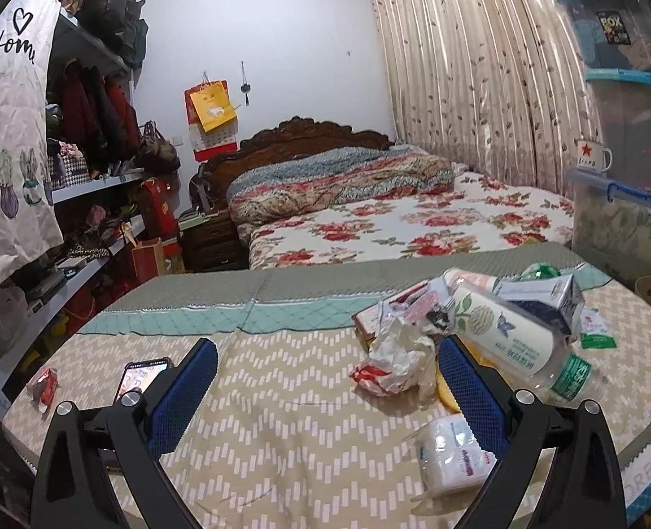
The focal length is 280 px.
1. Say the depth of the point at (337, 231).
106.4 cm.
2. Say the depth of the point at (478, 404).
7.4 cm.
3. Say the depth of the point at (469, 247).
72.9 cm.
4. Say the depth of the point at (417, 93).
186.8 cm.
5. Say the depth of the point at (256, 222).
137.3 cm.
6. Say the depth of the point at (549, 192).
105.3 cm.
